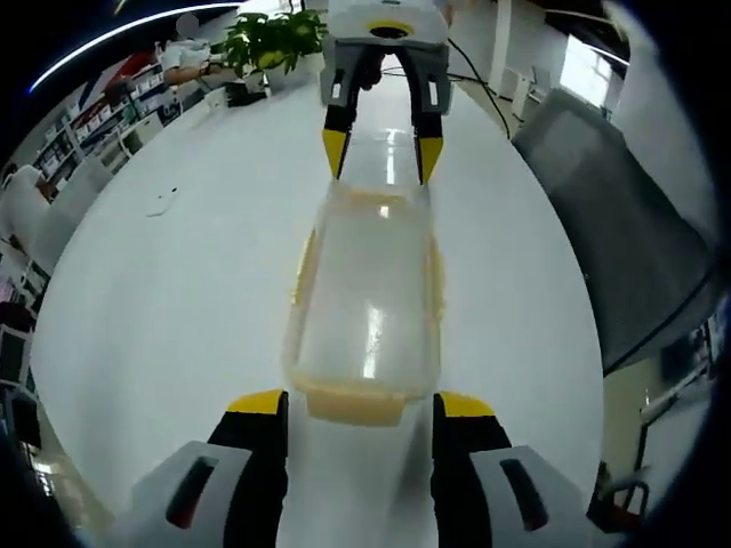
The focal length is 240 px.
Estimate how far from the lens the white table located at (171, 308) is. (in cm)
That's 18.9 cm.
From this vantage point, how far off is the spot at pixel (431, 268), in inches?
Its depth is about 7.9 in.
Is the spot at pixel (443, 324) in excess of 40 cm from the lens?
no
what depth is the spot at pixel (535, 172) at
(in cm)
It's 33.3 cm away.
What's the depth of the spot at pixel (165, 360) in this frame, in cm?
Around 16.2 cm.
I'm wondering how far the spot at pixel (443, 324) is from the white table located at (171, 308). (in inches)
I'd say 10.1 in.
